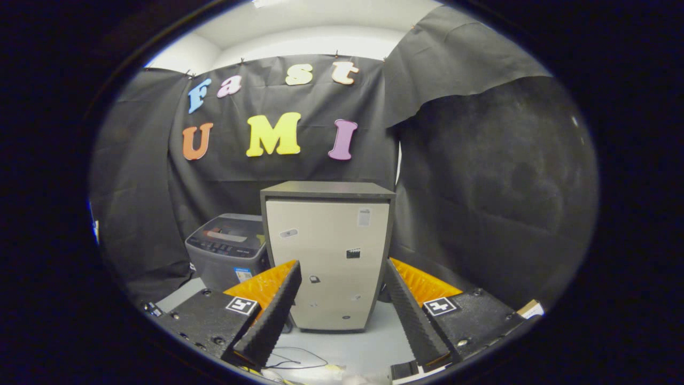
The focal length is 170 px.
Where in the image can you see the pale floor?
(368, 343)

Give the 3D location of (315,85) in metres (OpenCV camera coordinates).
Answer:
(-0.216, -0.862, 0.945)

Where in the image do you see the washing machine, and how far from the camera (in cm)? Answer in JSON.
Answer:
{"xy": [227, 247], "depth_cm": 51.1}

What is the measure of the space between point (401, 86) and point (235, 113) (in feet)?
3.590

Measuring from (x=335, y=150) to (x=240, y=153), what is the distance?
2.134 ft

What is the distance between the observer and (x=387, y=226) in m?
0.513

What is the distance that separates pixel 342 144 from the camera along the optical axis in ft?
3.506

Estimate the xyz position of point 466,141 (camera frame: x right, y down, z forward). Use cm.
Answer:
(42.8, -21.6, 47.8)

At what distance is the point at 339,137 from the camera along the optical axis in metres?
1.055

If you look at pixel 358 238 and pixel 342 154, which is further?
pixel 342 154

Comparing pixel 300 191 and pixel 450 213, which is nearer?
pixel 300 191

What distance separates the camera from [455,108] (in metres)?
0.481

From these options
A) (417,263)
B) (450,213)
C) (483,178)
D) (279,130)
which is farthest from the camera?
(279,130)

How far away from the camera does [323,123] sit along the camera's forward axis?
1.015 meters

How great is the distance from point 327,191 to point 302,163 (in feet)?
2.139

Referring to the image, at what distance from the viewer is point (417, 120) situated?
786 mm

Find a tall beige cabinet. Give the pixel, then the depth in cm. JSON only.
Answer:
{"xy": [327, 262], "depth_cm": 52.4}

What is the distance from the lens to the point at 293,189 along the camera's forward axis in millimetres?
507

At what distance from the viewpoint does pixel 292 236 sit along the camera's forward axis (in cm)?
48.6

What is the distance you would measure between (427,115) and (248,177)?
113.9cm
